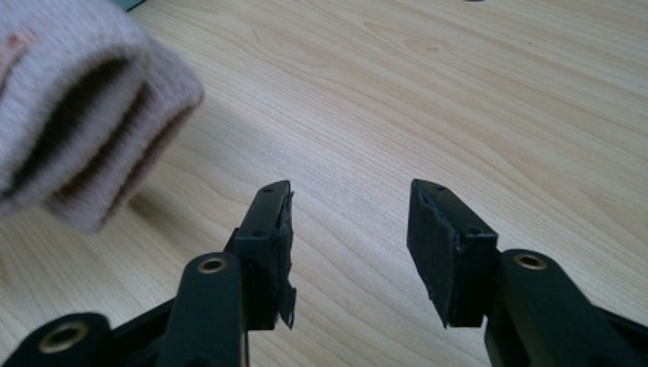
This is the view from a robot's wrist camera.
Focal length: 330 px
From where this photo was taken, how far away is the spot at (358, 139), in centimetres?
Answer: It's about 21.9 centimetres away.
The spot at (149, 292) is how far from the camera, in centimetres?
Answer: Looks like 17.2 centimetres.
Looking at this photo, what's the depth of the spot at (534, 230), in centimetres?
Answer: Depth: 18.6 centimetres.
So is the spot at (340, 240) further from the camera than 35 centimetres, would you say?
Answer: No.
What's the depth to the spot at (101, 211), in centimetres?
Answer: I'd estimate 13.5 centimetres.
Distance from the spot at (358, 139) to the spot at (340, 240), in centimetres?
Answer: The distance is about 7.1 centimetres.
